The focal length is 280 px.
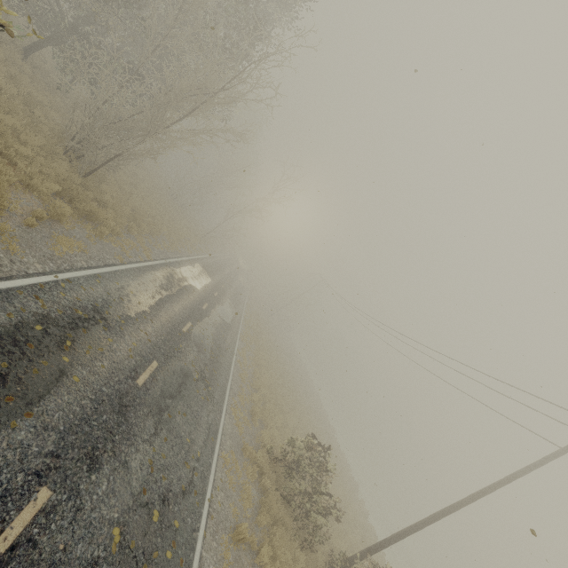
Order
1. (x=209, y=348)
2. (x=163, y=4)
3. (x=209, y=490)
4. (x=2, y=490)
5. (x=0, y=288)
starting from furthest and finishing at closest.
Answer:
(x=163, y=4) → (x=209, y=348) → (x=209, y=490) → (x=0, y=288) → (x=2, y=490)

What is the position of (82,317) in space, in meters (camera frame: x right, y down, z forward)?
(-5.37, 0.89, 7.59)

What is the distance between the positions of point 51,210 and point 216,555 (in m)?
11.1

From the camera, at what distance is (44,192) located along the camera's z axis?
31.9ft

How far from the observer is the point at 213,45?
15.1 m

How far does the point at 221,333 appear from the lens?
18.2 meters

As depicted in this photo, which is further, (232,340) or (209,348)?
(232,340)

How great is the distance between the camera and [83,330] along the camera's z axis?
7281 millimetres

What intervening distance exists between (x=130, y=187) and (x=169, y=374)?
1626 cm

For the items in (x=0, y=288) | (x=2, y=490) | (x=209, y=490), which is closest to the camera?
(x=2, y=490)

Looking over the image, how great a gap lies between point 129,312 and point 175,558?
682 centimetres

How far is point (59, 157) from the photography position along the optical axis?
495 inches

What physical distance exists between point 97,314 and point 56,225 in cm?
380

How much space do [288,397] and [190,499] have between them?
62.1 ft

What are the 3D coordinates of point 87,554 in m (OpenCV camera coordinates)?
(-3.05, 4.20, 4.41)

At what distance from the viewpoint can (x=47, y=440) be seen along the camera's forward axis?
16.0 ft

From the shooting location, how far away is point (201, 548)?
6664 mm

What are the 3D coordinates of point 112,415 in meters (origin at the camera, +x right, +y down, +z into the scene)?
(-3.88, 2.98, 6.42)

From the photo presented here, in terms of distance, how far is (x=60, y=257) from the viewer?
866 cm

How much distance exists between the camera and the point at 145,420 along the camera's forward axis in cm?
729

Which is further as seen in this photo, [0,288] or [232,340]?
[232,340]

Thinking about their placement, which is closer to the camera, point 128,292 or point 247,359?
point 128,292
